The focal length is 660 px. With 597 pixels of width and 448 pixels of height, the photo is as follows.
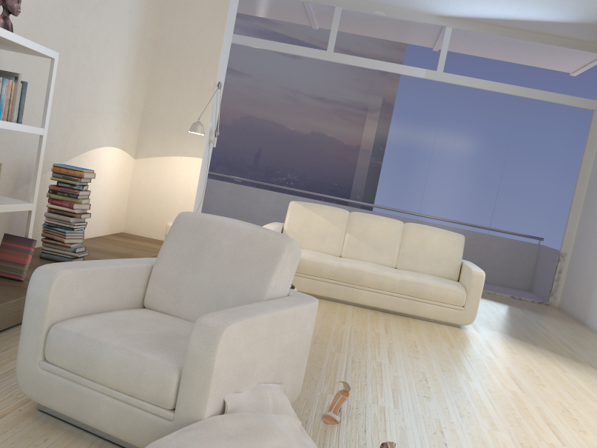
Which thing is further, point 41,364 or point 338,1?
point 338,1

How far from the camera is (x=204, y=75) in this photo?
22.3ft

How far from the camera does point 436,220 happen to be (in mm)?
9188

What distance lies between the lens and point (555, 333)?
687cm

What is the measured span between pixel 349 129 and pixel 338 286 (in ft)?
32.8

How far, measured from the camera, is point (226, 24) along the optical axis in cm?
675

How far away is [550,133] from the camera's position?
353 inches

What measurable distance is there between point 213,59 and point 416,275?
2992mm

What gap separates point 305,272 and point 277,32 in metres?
9.75

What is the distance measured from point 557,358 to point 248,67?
10.1 m

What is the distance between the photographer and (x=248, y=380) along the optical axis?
8.12 feet

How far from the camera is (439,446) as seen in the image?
9.98 feet

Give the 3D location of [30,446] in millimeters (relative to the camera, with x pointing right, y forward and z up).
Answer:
(-946, 2305, -787)

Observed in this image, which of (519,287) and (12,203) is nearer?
(12,203)

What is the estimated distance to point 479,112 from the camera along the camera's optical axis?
9.05 metres

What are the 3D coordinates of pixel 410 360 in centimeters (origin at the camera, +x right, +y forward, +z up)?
(78, 455, -95)

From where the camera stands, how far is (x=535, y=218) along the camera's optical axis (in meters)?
9.04

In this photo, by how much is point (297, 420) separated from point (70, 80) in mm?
3786

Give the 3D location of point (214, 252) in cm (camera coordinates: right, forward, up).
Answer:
(-38, 296, -13)

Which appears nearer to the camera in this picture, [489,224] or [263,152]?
[489,224]

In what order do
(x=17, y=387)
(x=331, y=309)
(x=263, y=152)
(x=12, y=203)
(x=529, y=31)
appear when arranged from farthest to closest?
(x=263, y=152)
(x=529, y=31)
(x=331, y=309)
(x=12, y=203)
(x=17, y=387)

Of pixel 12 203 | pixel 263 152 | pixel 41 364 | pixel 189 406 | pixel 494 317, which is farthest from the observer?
pixel 263 152

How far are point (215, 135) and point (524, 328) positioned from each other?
3.83 metres
